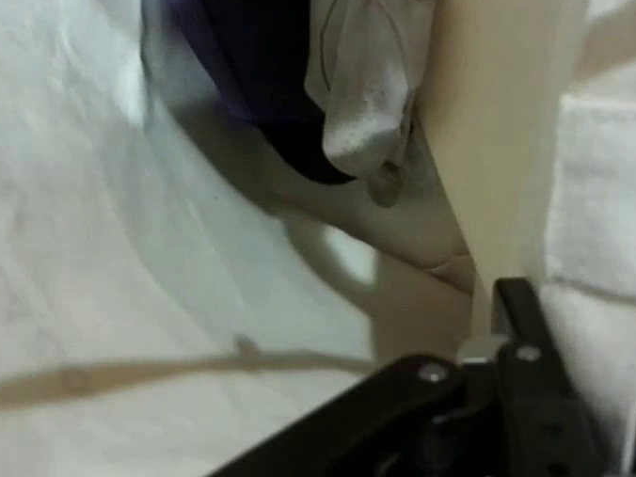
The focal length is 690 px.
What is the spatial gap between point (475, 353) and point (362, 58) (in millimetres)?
172

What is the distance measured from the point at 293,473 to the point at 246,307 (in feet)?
0.80

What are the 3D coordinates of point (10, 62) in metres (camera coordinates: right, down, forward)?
(-0.103, -0.059, 0.253)

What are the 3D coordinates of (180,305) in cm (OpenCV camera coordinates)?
(-5.8, 2.9, 30.4)

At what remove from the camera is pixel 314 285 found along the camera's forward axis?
1.241 ft

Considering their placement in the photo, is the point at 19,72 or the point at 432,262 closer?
the point at 19,72

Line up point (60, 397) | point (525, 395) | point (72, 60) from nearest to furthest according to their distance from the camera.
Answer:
point (525, 395) → point (60, 397) → point (72, 60)

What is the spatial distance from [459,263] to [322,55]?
0.475ft

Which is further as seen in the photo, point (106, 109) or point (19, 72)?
point (106, 109)

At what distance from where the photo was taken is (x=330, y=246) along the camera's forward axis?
390 millimetres

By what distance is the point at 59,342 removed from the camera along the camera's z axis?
9.63 inches

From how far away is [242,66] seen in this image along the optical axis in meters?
0.31

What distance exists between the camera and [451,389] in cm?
11.6

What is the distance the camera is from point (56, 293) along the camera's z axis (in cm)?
25.4

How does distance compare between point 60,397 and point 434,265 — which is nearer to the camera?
point 60,397

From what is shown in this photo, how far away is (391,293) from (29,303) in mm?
196

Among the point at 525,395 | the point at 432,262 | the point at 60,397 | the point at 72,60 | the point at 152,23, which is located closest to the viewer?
the point at 525,395

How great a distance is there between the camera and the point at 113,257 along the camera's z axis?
0.938 feet

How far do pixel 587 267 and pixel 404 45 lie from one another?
0.15 metres

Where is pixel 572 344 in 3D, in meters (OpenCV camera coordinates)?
(0.049, 0.021, 0.128)

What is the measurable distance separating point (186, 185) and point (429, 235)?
132mm

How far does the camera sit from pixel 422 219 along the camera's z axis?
379mm

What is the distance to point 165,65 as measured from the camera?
0.34 meters
